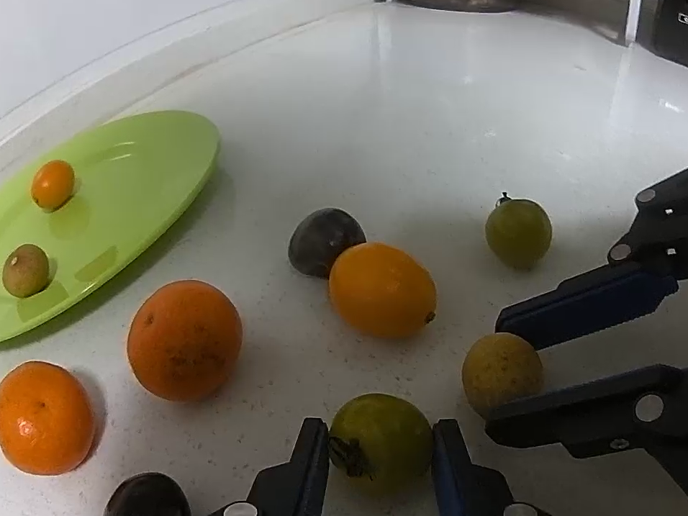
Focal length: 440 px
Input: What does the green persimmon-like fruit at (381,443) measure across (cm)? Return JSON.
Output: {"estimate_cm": 2.7}
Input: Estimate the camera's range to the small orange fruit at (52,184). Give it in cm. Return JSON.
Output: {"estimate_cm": 21.5}
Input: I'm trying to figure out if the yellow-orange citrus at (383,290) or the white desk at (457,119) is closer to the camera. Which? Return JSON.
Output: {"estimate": "yellow-orange citrus"}
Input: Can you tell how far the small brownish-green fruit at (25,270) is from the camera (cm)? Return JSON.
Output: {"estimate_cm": 16.2}
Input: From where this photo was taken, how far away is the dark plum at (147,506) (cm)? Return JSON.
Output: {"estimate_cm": 10.0}
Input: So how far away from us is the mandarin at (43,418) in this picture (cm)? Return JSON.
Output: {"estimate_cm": 10.7}
